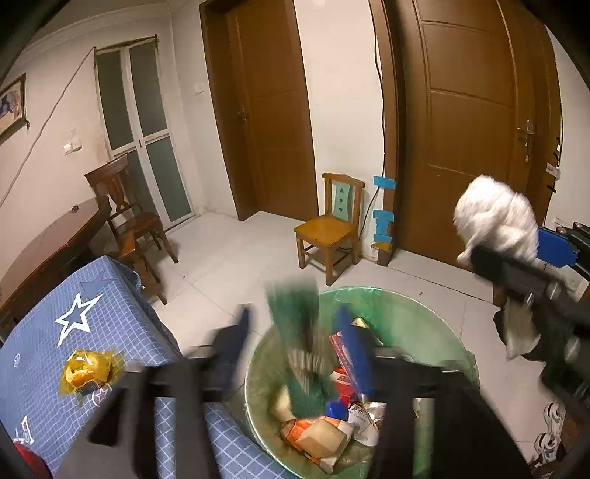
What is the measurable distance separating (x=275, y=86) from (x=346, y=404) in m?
1.722

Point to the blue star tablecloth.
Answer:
[74, 317]

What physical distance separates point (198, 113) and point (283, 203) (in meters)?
1.163

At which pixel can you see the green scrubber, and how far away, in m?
[299, 332], 0.099 m

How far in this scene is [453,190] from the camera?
101.3 centimetres

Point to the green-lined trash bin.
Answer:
(435, 317)

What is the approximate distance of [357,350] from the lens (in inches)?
3.21

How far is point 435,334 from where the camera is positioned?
0.232 meters

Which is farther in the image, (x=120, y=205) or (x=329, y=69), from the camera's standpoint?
(x=120, y=205)

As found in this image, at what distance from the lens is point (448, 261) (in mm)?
1247

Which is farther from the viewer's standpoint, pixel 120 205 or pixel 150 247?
pixel 150 247

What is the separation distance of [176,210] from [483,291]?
2759 millimetres

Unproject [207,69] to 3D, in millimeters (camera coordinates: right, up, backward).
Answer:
(-699, 1451, -1276)

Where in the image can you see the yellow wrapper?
[87, 372]

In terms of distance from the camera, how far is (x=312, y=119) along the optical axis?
1.103m

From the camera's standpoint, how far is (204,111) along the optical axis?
1567mm

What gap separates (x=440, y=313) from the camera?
0.974m

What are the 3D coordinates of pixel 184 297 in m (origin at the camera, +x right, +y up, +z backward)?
(-0.699, -0.293, -1.299)

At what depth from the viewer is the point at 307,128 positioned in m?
1.158

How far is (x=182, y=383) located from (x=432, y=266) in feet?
4.920

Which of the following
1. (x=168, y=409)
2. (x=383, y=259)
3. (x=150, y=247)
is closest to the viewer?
(x=168, y=409)
